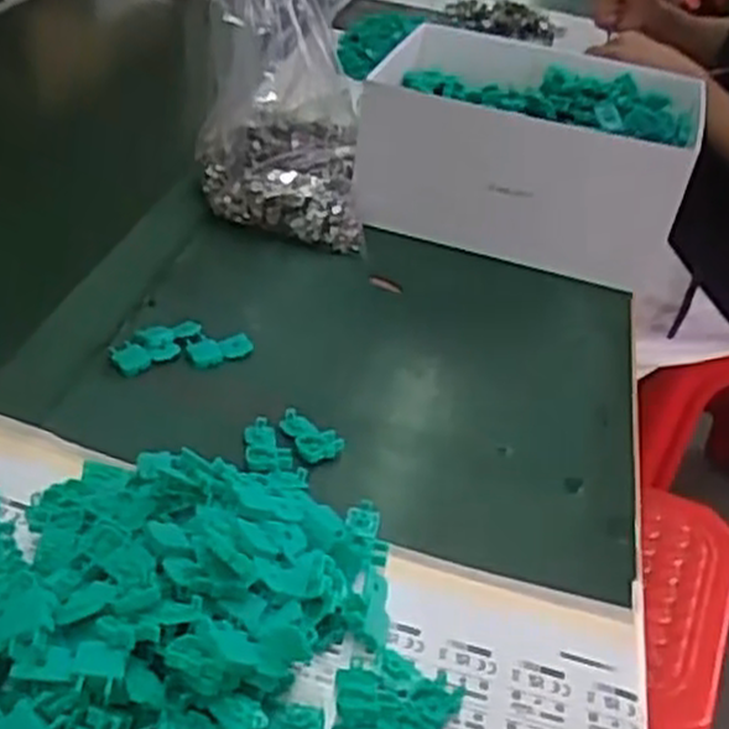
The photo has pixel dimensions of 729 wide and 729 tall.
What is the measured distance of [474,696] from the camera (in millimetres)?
426

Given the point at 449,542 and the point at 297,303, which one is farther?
the point at 297,303

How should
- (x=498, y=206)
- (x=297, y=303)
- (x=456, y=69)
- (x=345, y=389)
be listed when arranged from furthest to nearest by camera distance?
1. (x=456, y=69)
2. (x=498, y=206)
3. (x=297, y=303)
4. (x=345, y=389)

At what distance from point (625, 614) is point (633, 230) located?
1.188 feet

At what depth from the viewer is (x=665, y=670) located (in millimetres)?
767

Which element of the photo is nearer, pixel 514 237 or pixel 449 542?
pixel 449 542

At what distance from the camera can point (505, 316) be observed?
70.9cm

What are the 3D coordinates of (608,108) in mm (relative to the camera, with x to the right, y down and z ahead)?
(213, -224, 844)

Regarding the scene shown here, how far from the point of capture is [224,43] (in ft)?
2.292

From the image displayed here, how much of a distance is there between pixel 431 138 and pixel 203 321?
225 millimetres

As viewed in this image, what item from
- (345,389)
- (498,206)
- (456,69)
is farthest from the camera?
(456,69)

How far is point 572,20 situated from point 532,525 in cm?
112.8

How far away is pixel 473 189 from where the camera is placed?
75.2 cm

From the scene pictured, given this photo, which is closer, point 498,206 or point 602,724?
point 602,724

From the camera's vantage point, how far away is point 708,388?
4.150ft

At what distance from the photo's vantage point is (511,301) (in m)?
0.733

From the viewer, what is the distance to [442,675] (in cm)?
43.4

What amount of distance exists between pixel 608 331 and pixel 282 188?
0.272 meters

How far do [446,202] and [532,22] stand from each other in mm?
788

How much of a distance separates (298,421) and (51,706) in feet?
0.830

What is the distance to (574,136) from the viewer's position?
0.695 m

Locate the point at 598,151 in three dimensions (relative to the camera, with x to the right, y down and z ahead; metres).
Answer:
(0.170, -0.155, 0.701)

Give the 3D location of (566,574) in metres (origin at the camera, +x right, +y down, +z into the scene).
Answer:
(0.107, 0.112, 0.501)
